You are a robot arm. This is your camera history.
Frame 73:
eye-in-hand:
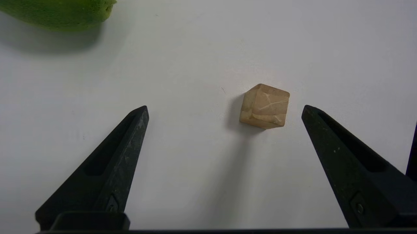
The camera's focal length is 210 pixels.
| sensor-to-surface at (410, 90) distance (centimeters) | 20.2 |
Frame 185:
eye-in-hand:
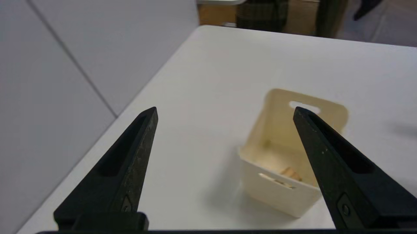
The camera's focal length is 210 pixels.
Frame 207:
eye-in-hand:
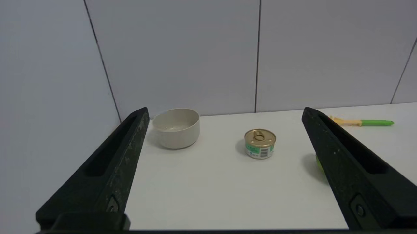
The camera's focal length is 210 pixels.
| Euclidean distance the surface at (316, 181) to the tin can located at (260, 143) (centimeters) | 12.2 |
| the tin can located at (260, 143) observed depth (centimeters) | 43.4 |
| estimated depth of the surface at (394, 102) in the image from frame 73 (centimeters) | 19.6 |
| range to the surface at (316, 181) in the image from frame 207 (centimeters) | 38.0 |
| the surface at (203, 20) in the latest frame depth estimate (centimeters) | 49.9 |
